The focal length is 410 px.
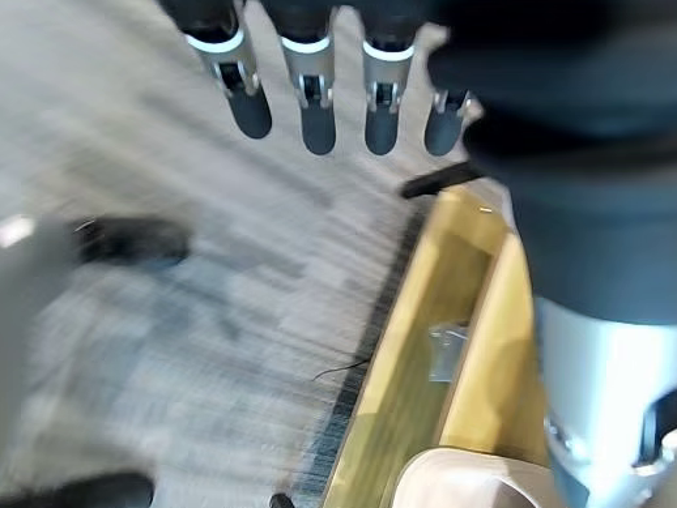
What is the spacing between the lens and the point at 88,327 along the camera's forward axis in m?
0.559

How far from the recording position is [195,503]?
0.599m

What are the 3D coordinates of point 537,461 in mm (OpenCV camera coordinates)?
(250, 261, 487)

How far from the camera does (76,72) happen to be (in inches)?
22.31

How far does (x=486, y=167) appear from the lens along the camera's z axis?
0.086 m

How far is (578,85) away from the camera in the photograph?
0.196 feet

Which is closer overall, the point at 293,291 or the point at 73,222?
the point at 73,222

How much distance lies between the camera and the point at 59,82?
559 millimetres

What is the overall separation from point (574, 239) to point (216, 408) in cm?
63.1

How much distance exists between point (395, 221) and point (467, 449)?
0.437 meters

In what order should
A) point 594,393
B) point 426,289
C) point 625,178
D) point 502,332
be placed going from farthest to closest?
point 426,289 > point 502,332 > point 594,393 > point 625,178

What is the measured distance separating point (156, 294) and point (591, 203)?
23.83 inches

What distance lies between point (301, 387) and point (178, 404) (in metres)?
0.186

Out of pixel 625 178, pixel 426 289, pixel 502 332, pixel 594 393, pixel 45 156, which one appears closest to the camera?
pixel 625 178

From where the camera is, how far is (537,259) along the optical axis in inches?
3.61

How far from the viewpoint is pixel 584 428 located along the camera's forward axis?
11.0 centimetres

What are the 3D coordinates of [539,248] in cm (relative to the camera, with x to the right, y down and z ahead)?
(4.5, -0.1, 8.9)

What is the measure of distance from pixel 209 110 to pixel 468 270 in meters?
0.483

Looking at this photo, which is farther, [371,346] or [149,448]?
[371,346]

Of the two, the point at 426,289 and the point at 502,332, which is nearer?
the point at 502,332

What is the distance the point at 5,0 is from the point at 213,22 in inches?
25.09

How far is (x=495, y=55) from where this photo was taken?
67 millimetres

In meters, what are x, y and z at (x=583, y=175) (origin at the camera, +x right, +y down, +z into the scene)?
(0.042, -0.013, 0.069)
